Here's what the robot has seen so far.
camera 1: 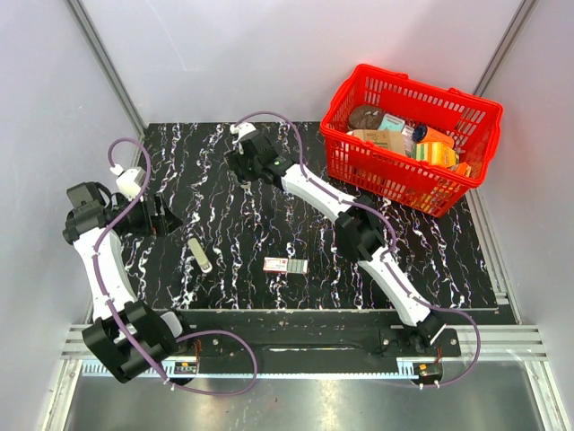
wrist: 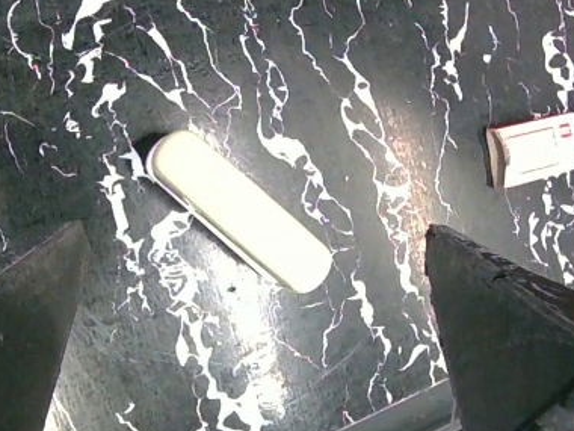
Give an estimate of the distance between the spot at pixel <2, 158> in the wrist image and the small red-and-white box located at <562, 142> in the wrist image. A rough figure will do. 0.35 metres
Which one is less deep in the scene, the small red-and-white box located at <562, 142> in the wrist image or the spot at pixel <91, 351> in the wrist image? the spot at pixel <91, 351> in the wrist image
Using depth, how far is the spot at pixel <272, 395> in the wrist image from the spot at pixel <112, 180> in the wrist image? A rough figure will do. 0.16 metres
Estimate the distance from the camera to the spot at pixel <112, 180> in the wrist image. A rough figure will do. 0.31 metres
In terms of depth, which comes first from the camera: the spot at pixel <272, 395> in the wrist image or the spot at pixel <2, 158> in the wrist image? the spot at pixel <2, 158> in the wrist image
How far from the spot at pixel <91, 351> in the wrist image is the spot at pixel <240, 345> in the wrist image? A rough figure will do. 0.08 metres
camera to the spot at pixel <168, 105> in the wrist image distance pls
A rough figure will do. 0.31 metres
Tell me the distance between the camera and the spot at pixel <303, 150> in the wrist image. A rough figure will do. 0.35 metres
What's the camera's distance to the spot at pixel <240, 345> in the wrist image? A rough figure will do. 0.34 metres
